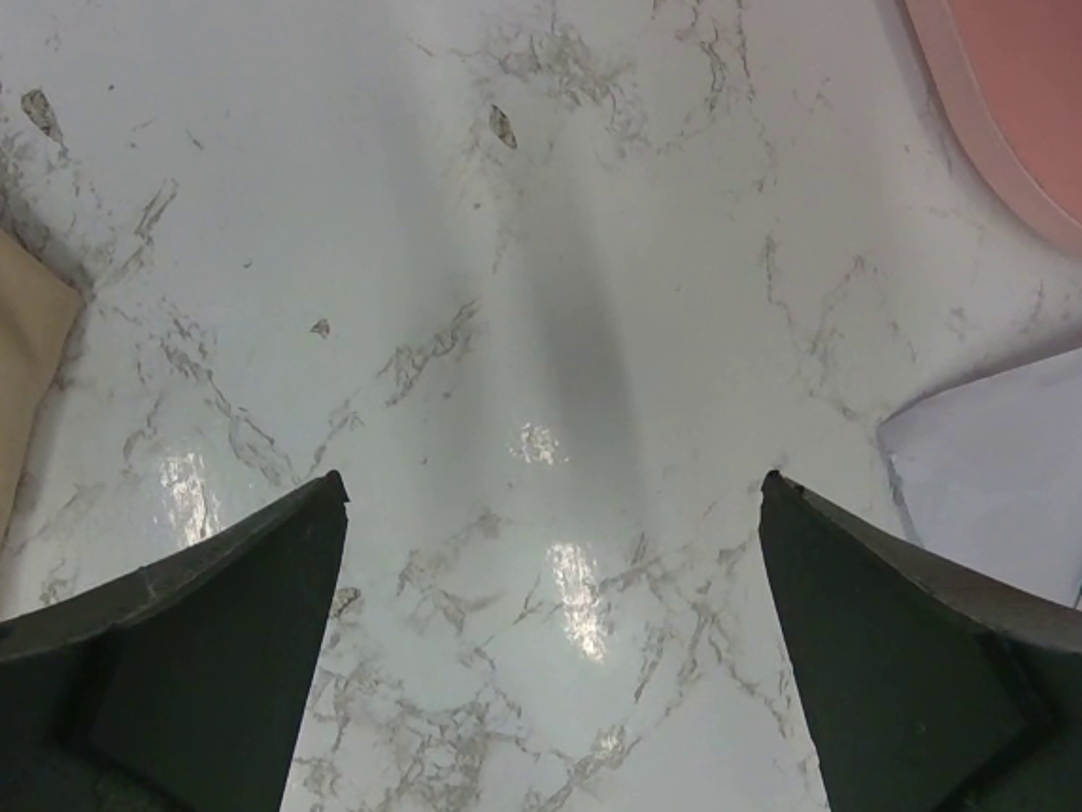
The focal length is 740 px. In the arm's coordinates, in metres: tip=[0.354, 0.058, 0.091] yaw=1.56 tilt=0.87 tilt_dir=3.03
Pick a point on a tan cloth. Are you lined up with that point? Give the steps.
Tan cloth: at (16, 308)
Going straight down, the gripper lands at: (521, 461)
Gap right in the image: about -0.141 m
Gap up in the image: about 0.045 m
Image right, in the arm's axes = (cos(yaw), sin(yaw)) = (cos(1.56), sin(1.56)) = (0.011, 1.000)
Image up, in the arm's axes = (-sin(yaw), cos(yaw)) = (-1.000, 0.011)
Move = gap right * image right + gap up * image up = -0.141 * (0.011, 1.000) + 0.045 * (-1.000, 0.011) = (-0.047, -0.141) m
Goal = tip + move = (0.354, 0.058) + (-0.047, -0.141) = (0.307, -0.083) m
Length of the move = sqrt((-0.047)^2 + (-0.141)^2) = 0.149 m
Lined up (within 0.02 m)? 0.149 >= 0.02, so no
